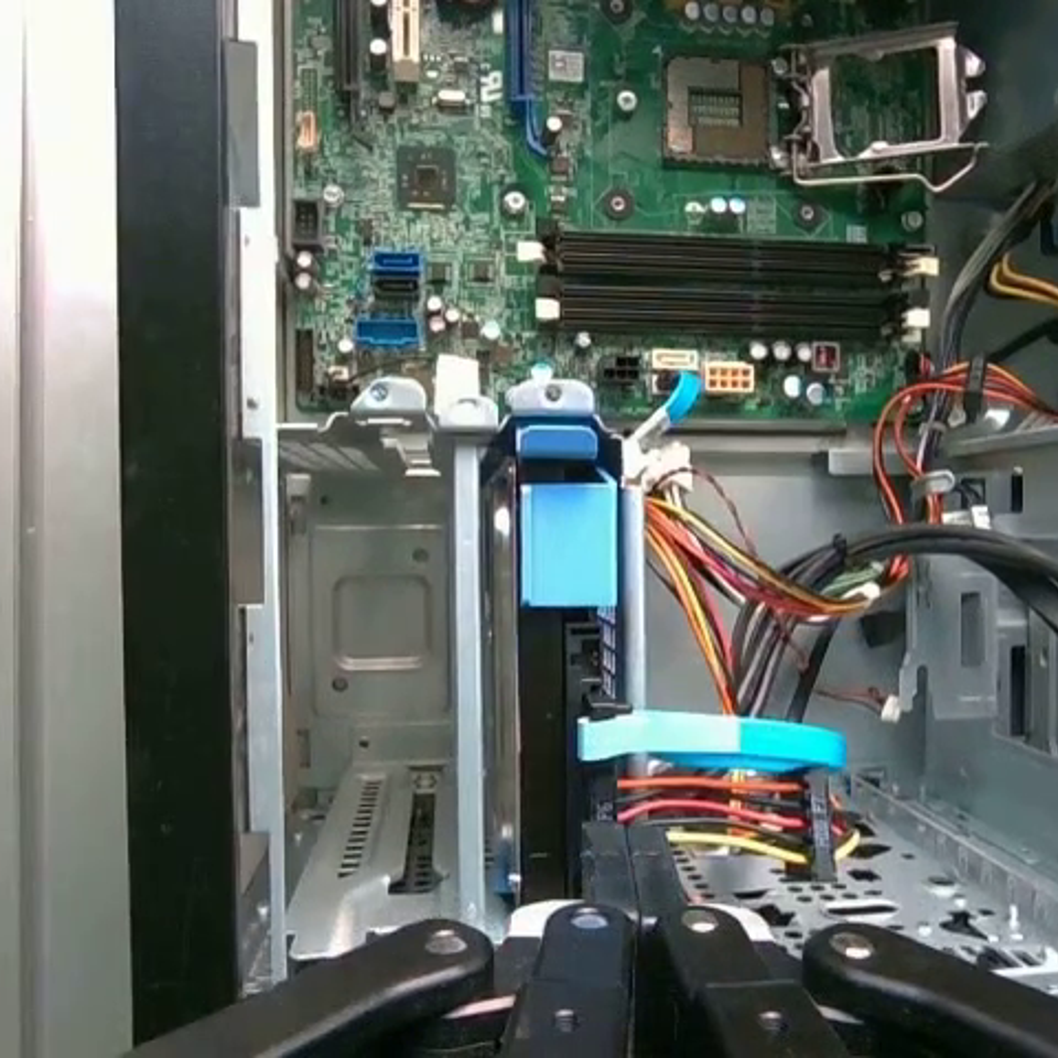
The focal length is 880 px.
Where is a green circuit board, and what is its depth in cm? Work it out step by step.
Location: (419, 159)
Endpoints: (289, 213), (924, 213)
Size in the image = 924 - 289 = 635 px
Physical size ~ 24.7 cm
Depth = focal length * physical size / size in the image = 880 * 24.7 / 635 = 34.2 cm
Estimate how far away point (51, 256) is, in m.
0.326
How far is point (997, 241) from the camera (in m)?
0.339
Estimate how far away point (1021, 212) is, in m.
0.340
